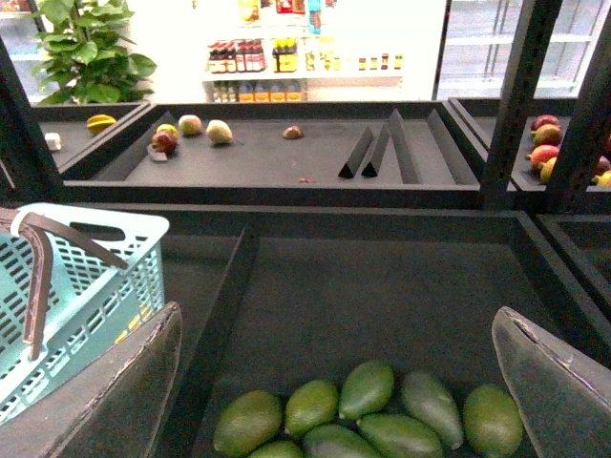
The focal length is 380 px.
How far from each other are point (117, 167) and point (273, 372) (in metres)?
0.883

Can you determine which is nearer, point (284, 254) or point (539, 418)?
point (539, 418)

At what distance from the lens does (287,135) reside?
4.542 ft

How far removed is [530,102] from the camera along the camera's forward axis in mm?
683

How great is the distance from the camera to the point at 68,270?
62.9 centimetres

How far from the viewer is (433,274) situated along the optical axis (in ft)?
2.399

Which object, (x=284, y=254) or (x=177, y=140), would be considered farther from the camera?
(x=177, y=140)

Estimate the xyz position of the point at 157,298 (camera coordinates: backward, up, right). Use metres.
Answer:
(-0.546, -0.093, -0.214)

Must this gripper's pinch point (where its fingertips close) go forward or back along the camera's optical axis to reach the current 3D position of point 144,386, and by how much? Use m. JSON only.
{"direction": "back", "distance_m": 0.021}

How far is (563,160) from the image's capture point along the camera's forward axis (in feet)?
2.464

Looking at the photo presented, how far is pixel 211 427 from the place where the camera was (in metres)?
0.479

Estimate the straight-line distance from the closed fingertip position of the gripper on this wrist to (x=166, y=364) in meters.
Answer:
0.043

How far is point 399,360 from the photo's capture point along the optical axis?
55.9cm

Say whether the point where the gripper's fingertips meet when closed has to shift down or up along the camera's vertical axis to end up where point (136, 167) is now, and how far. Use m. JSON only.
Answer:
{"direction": "up", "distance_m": 0.229}

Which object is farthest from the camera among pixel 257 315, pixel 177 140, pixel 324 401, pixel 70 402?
pixel 177 140

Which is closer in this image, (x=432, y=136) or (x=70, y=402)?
(x=70, y=402)

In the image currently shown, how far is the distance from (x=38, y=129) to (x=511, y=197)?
106.9 centimetres

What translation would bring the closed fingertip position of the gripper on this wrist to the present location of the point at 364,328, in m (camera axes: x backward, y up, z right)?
(-0.517, -0.132, 0.087)

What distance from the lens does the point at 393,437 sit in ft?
1.441

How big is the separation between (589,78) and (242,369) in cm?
76.0

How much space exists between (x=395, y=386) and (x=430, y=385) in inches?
2.08

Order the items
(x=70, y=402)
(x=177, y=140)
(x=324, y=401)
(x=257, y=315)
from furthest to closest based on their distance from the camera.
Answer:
(x=177, y=140), (x=257, y=315), (x=324, y=401), (x=70, y=402)

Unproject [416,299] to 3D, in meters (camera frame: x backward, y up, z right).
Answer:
(-0.677, -0.117, 0.197)

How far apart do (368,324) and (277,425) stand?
22.7 cm

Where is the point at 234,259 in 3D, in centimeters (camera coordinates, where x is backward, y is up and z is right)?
(-70.3, -4.7, -13.2)

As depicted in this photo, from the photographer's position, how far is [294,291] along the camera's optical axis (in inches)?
27.61

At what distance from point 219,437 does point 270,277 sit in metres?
0.329
